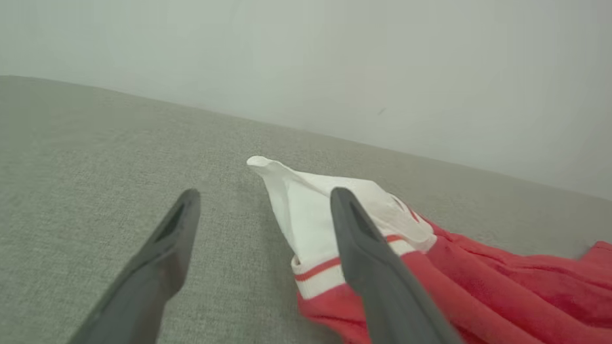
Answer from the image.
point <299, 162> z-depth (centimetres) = 31.2
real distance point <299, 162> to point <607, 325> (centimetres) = 23.4
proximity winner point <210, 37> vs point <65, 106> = point <65, 106>
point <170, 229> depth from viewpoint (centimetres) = 8.4
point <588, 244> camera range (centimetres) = 35.2
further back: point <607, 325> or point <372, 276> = point <607, 325>
